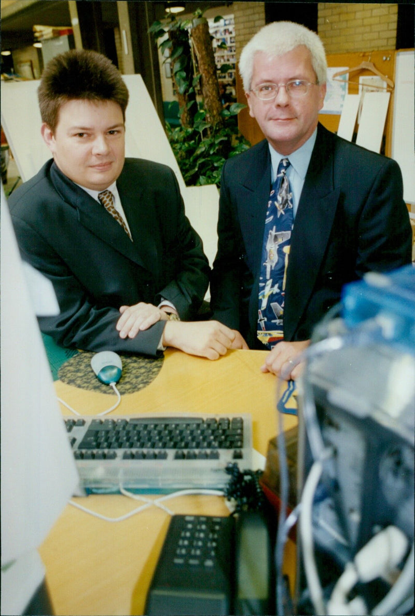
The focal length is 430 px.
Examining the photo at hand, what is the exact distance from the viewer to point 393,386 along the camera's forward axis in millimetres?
336

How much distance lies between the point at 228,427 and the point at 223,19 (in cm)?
78

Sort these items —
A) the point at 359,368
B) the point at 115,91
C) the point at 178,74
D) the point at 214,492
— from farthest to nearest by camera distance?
1. the point at 178,74
2. the point at 115,91
3. the point at 214,492
4. the point at 359,368

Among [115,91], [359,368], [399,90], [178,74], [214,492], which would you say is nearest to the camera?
[359,368]

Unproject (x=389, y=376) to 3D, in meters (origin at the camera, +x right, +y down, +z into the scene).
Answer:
(0.14, 0.05, 0.34)

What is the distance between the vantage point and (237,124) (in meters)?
1.09

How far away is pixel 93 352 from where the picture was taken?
3.11 feet

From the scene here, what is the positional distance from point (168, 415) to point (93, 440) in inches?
5.1

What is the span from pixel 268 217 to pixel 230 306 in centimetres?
27

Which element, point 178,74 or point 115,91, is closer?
point 115,91

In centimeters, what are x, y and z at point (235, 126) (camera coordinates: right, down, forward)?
(7, -46, 108)

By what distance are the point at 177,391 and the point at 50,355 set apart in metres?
0.33

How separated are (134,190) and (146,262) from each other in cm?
16

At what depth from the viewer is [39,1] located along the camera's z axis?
0.86m

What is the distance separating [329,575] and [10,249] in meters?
0.42

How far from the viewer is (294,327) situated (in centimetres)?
80

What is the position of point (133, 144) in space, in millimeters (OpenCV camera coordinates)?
(-230, -504, 1323)

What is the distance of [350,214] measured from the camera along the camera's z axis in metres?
0.81

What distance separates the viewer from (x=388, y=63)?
1.11m

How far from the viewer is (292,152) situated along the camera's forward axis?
0.91 metres

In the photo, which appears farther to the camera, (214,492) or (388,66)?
(388,66)

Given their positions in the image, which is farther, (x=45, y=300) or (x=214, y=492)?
(x=45, y=300)

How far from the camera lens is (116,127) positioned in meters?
0.82
